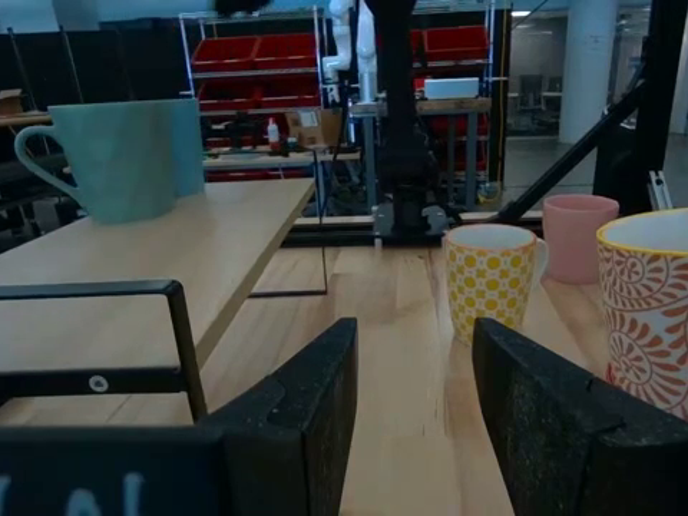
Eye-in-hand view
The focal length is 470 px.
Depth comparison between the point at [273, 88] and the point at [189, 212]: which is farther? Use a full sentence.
Of the point at [273, 88] and the point at [189, 212], the camera is farther from the point at [273, 88].
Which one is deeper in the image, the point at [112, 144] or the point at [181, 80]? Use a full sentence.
Seen from the camera, of the point at [181, 80] and the point at [112, 144] the further one is the point at [181, 80].
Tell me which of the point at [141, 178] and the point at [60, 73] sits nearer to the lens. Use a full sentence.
Of the two, the point at [141, 178] and the point at [60, 73], the one nearest the camera is the point at [141, 178].
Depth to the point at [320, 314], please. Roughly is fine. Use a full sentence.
The point at [320, 314] appears at a camera distance of 0.53 meters.
